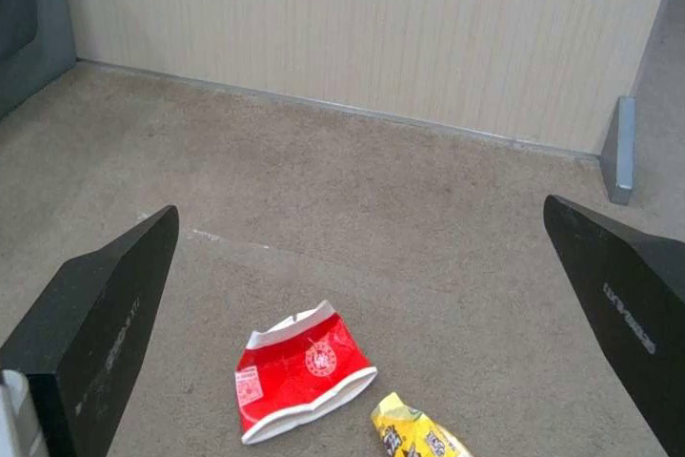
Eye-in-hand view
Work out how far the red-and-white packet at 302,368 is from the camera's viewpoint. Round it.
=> 56 centimetres
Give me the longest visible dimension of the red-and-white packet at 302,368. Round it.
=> 15 centimetres
